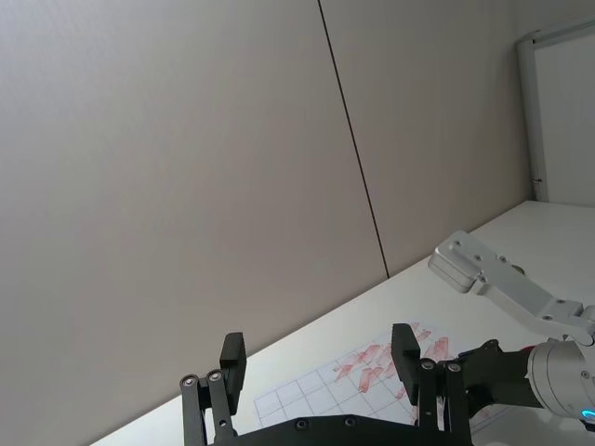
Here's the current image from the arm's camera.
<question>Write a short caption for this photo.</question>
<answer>A black robot gripper faces a plain wall above a white table with a grid and reddish markings on it.</answer>
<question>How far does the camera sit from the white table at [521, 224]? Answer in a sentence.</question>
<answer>The white table at [521, 224] sits 67.6 cm from the camera.</answer>
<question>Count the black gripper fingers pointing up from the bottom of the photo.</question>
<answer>Two fingers</answer>
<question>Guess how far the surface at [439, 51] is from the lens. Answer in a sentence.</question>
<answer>From the lens, the surface at [439, 51] is about 68.7 cm away.</answer>
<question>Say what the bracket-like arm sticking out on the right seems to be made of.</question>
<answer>It seems to be made of silvery metal.</answer>
